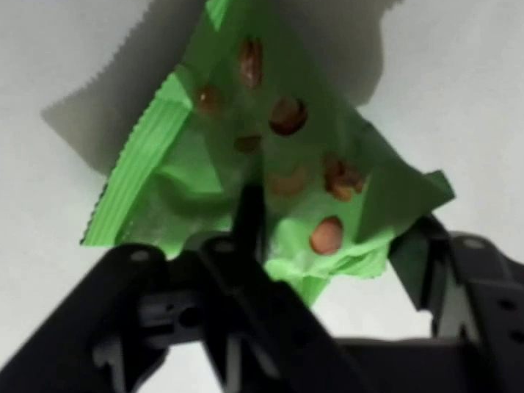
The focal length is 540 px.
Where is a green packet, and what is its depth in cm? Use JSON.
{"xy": [248, 119], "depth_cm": 14.1}
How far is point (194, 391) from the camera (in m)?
0.241
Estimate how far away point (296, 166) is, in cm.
13.9
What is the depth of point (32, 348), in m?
0.091
